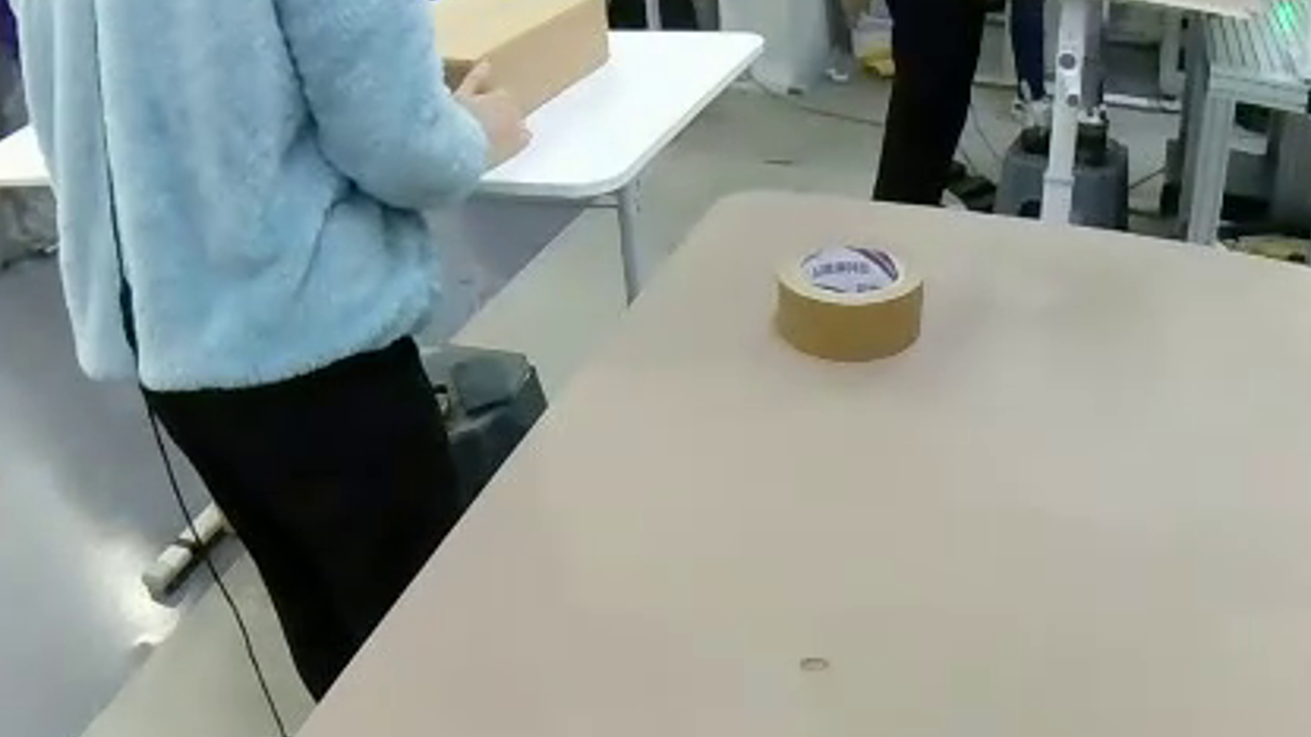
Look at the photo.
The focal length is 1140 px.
Camera-to-tape roll range?

79.5 centimetres, roughly.

Let's figure out how wide the tape roll is.

Around 10.5 centimetres across.

What's the 3D distance the tape roll @ 852,303 to the box @ 543,36?

Looks like 73.7 centimetres.

